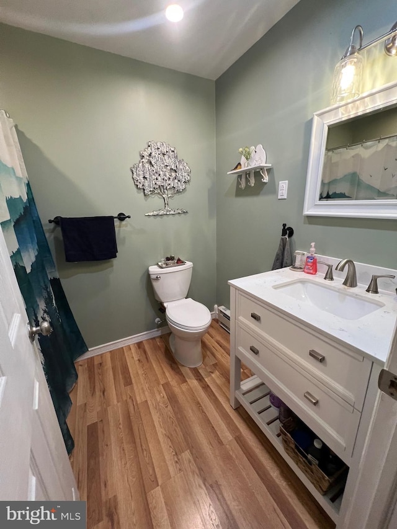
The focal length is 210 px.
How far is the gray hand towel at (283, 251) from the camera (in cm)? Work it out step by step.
Edges: (285, 236), (275, 269)
Physical span ≈ 23.9 cm
Apparent span = √((285 - 275)² + (269 - 236)²) = 34 px
Depth = focal length · physical span / apparent span = 210 · 23.9 / 34 = 147.6 cm
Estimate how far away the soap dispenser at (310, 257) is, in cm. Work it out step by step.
Edges: (311, 242), (311, 275)
Physical span ≈ 19.9 cm
Apparent span = 275 - 242 = 33 px
Depth = focal length · physical span / apparent span = 210 · 19.9 / 33 = 126.6 cm
